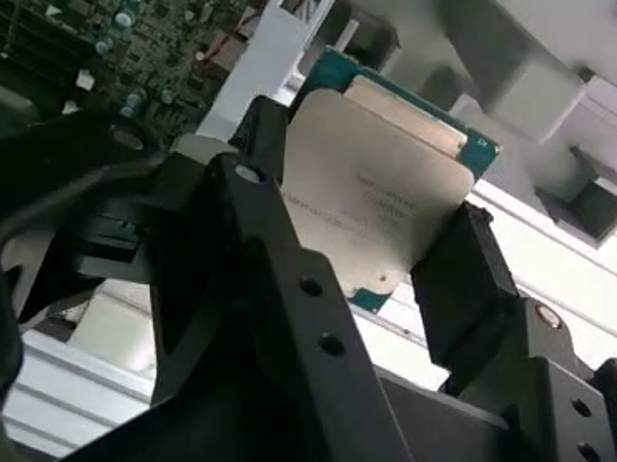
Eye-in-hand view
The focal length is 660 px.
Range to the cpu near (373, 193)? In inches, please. The cpu near (373, 193) sits about 5.7 inches away.
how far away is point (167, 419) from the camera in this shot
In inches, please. Approximately 2.8 inches.
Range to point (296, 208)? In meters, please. That's 0.147 meters.
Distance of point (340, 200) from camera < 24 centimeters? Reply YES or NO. YES.
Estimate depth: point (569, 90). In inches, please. 9.2 inches or so.
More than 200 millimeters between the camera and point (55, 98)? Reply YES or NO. YES.
